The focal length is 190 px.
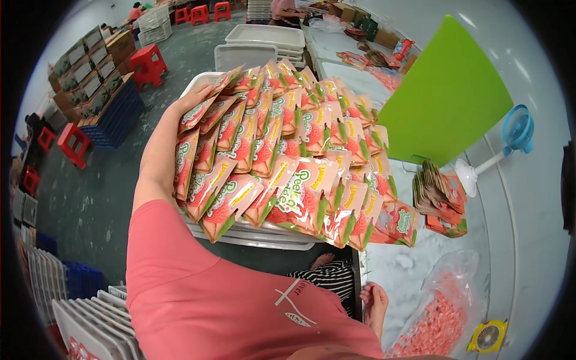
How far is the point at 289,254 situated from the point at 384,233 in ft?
1.989

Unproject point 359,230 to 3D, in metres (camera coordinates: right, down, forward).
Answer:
(0.153, 0.098, 0.397)

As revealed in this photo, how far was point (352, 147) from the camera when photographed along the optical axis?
1.396 feet

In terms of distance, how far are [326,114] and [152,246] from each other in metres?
0.450

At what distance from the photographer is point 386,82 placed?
99.1 centimetres

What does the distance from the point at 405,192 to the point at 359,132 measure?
1.390 feet

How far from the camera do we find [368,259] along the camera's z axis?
54.9cm

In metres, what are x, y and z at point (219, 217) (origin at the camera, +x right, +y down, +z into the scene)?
(-0.149, 0.060, 0.348)

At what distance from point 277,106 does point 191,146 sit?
23.4 cm

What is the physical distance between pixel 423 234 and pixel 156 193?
2.823 ft

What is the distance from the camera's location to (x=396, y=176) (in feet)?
2.346

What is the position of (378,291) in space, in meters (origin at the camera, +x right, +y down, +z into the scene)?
(0.257, 0.312, 0.448)

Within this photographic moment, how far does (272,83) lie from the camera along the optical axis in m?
0.472

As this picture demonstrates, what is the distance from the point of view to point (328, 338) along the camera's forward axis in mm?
189

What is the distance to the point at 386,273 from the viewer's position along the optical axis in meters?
0.532

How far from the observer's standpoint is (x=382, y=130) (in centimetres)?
51.5

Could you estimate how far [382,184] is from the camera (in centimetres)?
44.7

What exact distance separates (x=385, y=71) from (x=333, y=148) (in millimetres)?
1157
